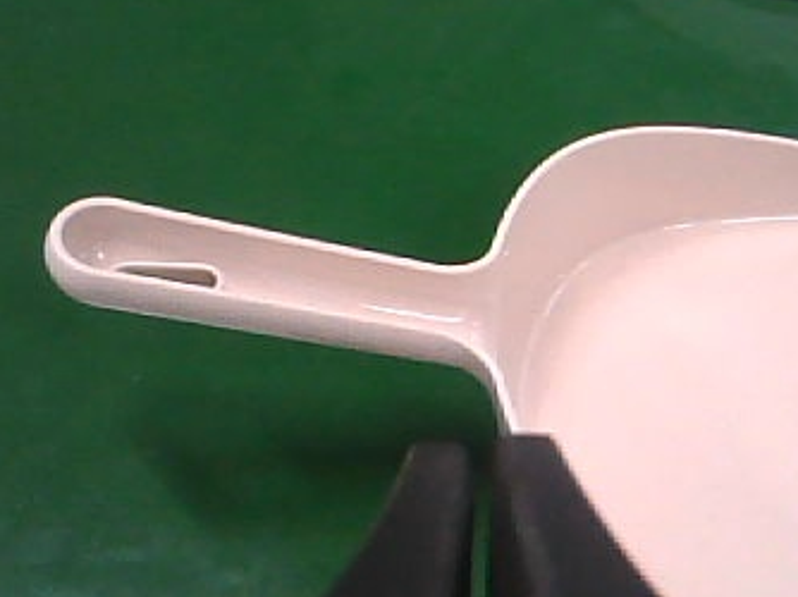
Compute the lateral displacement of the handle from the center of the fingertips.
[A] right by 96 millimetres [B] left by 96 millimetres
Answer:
[B] left by 96 millimetres
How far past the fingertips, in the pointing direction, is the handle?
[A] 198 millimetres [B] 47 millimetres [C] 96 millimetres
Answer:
[A] 198 millimetres
